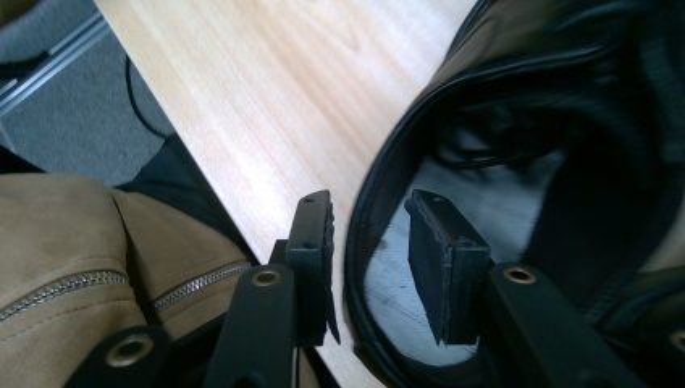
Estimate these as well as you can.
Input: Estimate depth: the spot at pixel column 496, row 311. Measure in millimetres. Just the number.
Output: 64
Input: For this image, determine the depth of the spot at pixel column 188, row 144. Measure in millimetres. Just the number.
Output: 231
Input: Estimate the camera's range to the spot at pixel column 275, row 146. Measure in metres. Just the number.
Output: 0.22
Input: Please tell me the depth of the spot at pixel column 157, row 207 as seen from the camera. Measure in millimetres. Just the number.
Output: 257
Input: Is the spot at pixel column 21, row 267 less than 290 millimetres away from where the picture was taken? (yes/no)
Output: Yes
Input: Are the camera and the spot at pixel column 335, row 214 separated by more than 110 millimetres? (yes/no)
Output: Yes
